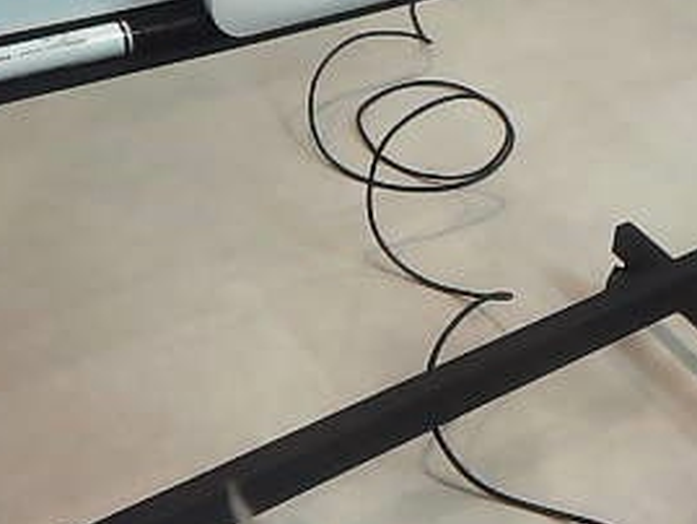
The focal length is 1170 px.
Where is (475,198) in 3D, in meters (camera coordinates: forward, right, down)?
(1.548, 0.168, -0.083)

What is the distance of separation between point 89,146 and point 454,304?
1.851 ft

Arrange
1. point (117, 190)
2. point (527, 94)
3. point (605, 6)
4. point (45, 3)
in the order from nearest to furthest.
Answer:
point (45, 3) → point (117, 190) → point (527, 94) → point (605, 6)

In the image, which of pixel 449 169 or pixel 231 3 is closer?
pixel 231 3

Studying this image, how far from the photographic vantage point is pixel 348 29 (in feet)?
6.130

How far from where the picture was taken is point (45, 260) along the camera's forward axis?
144.8cm

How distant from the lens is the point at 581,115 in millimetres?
1707

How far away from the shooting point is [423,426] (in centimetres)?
84.8

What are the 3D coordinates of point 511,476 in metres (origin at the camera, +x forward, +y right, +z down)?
(1.212, 0.166, 0.215)

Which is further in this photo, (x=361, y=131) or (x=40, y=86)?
(x=361, y=131)

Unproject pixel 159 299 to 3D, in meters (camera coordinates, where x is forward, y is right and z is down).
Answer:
(1.399, -0.218, 0.042)

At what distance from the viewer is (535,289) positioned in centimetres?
141.5

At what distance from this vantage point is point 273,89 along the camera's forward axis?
68.25 inches

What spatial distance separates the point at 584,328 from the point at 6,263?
31.66 inches

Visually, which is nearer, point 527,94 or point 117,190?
point 117,190

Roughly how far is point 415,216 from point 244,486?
76.9 centimetres

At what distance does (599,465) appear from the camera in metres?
1.221

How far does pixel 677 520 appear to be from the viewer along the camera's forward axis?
1171mm

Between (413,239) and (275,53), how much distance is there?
0.483 meters

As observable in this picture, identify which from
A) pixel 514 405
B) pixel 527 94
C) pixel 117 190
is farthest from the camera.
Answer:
pixel 527 94

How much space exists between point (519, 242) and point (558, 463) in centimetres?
34.6

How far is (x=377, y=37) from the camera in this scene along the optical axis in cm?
185.0

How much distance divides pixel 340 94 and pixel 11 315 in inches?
23.16
